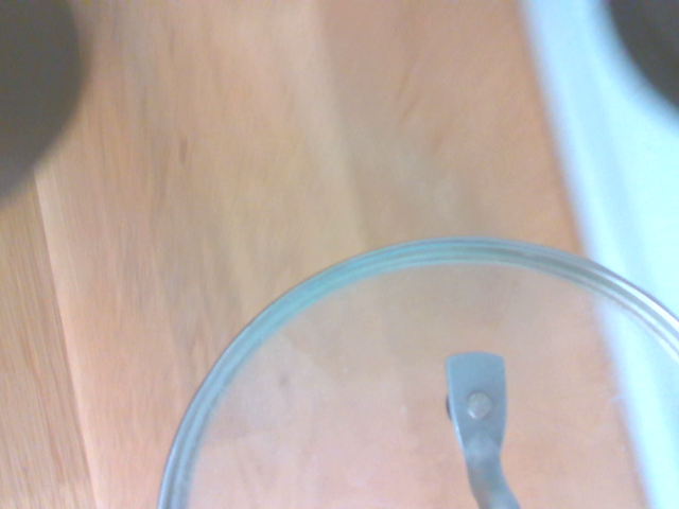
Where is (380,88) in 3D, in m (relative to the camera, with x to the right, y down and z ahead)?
(0.020, -0.082, 0.330)

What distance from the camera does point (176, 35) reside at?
33.5 centimetres

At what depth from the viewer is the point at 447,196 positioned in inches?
12.63

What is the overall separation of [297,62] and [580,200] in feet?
0.52

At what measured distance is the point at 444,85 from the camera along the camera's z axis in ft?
1.08

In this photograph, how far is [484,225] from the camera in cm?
31.8

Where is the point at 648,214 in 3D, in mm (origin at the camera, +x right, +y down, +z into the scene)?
(149, -17, 315)

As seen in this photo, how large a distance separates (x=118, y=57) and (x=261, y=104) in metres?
0.08

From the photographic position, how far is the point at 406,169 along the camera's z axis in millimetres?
324

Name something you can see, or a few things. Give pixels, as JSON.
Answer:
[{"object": "lid", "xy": [350, 403]}]

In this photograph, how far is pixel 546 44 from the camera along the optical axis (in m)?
0.33

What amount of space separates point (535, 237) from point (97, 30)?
24.7 cm

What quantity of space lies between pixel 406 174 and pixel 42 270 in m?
0.19

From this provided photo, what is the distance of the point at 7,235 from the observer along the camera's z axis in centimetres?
32.2

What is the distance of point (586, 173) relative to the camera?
1.047 ft
